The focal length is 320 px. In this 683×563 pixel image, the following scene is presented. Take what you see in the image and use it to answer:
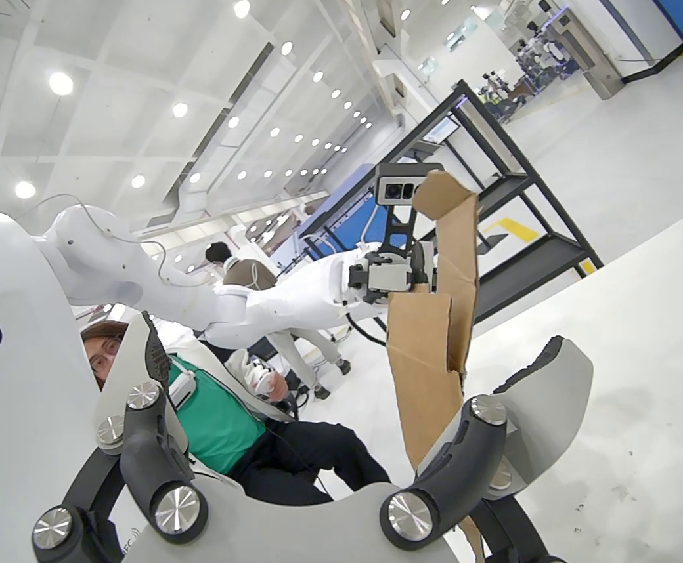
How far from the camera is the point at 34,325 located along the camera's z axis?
0.775 feet

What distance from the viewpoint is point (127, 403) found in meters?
0.077

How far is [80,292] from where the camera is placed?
1.270 feet

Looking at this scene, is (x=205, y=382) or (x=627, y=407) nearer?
(x=627, y=407)

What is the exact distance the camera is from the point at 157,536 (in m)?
0.050

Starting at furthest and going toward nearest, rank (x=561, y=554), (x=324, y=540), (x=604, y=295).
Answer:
1. (x=604, y=295)
2. (x=561, y=554)
3. (x=324, y=540)

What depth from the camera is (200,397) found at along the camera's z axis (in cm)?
89.8

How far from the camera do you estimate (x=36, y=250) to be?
10.70 inches

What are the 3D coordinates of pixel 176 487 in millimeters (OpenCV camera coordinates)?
(-34, 43, 58)

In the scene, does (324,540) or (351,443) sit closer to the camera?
(324,540)

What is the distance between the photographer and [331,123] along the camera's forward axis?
587.0 centimetres

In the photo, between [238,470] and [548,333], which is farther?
[238,470]

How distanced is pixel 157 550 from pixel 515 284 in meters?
1.308

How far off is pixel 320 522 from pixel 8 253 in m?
0.356

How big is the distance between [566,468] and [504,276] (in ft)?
3.551

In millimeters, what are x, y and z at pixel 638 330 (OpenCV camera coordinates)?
(337, 56, 367)

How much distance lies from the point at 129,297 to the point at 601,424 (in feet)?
2.026

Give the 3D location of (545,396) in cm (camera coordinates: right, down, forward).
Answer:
(5.1, 2.9, 8.1)

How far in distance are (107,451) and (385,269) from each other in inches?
9.56

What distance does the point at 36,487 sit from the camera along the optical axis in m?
0.203

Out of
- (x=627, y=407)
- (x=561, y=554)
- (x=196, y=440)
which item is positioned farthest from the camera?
(x=196, y=440)

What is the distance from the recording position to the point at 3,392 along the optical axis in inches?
7.99

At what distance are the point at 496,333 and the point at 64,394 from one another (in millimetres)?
585
